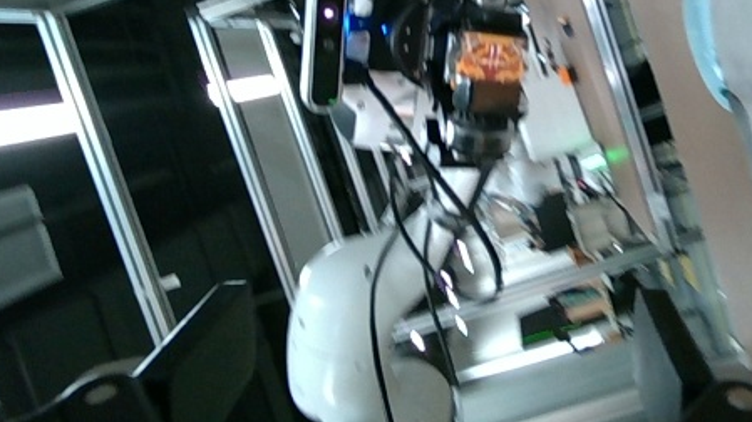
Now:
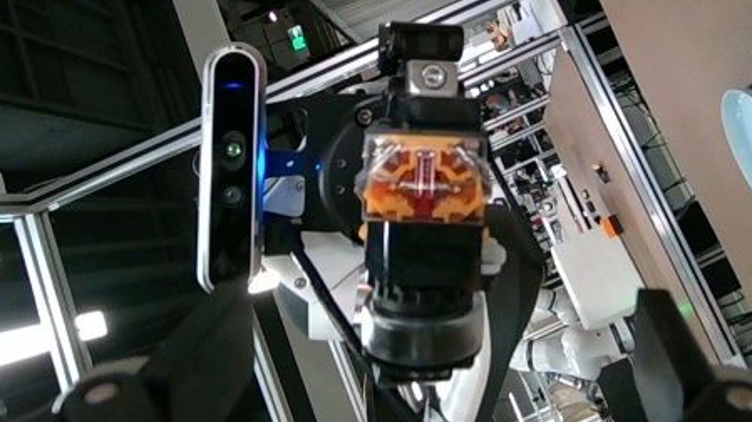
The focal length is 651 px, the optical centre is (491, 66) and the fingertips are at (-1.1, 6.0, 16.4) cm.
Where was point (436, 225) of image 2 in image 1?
[496, 84]
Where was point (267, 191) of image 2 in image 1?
[347, 42]
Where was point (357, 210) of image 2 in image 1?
[420, 59]
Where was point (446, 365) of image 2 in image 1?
[489, 157]
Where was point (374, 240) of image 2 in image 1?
[461, 88]
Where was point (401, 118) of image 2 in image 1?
[473, 19]
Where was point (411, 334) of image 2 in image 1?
[474, 139]
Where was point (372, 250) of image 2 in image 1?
[460, 93]
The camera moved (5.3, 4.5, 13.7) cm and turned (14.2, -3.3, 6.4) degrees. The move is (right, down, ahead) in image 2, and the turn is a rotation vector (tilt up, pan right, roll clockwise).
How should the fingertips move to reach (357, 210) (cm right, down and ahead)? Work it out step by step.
Same point in image 1: (420, 59)
Lens distortion: small
With the camera's turn undone = (420, 59) rotated by (-14.2, 3.3, -6.4) degrees = (465, 229)
Disparity in x = 465 − 357 = 108 px
Pixels from centre = 465 − 491 = -26 px
Depth = (focal length × move right − pixels from centre × move ahead) ÷ disparity = (651 × 5.3 − (-26) × 13.7) ÷ 108 = (3450.3 − (-356.2)) ÷ 108 = 3806.5 ÷ 108 = 35.2 cm
Right of the camera = (x − centre x) × depth ÷ focal length = (357 − 491) × 35.2 ÷ 651 = -7.2 cm
Down from the camera = (y − centre y) × depth ÷ focal length = (210 − 66) × 35.2 ÷ 651 = 7.8 cm
From the fingertips = (right, down, depth) − fingertips = (-7.2, 7.8, 35.2) − (-1.1, 6.0, 16.4) = (-6.1, 1.8, 18.8) cm
Between the fingers? no
